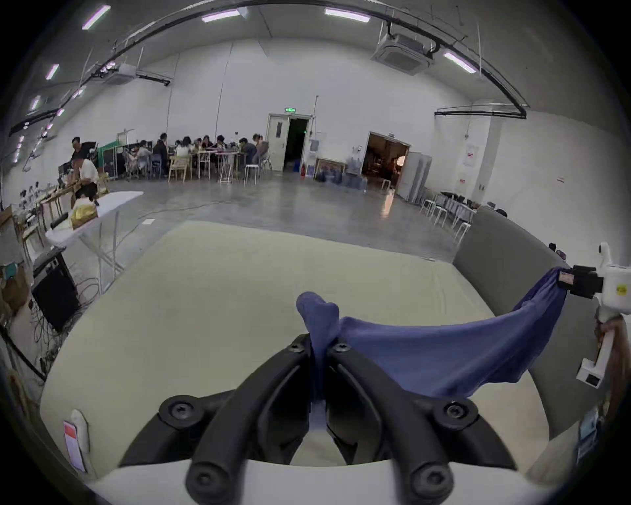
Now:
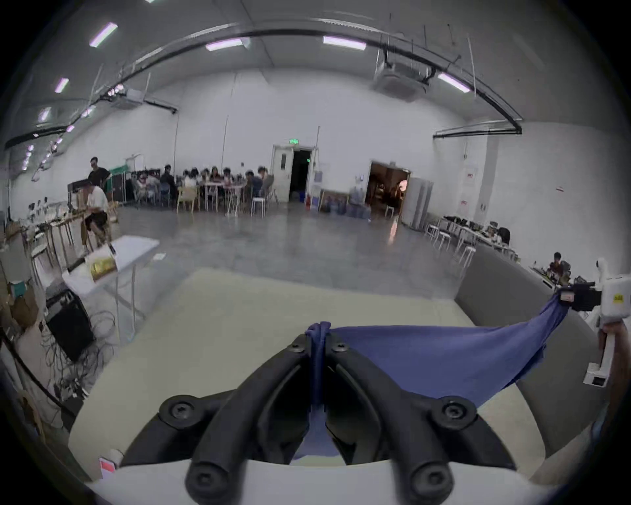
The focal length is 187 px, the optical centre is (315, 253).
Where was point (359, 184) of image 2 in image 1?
[356, 155]
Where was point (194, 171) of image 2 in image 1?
[187, 139]
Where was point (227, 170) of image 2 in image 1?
[220, 137]
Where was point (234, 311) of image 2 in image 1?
[217, 258]
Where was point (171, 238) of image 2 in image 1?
[162, 205]
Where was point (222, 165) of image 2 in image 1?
[216, 134]
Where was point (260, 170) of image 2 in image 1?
[255, 137]
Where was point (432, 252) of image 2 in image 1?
[428, 225]
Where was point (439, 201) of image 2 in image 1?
[437, 177]
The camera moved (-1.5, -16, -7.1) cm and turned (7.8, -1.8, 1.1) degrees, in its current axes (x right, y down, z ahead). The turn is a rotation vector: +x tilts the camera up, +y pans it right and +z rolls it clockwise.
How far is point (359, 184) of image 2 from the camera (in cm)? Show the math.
Same point in image 1: (356, 155)
Lens distortion: too large to triangulate
Estimated depth ≈ 638.0 cm
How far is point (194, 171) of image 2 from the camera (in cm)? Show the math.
Same point in image 1: (187, 139)
Lens distortion: too large to triangulate
Estimated depth ≈ 393.4 cm
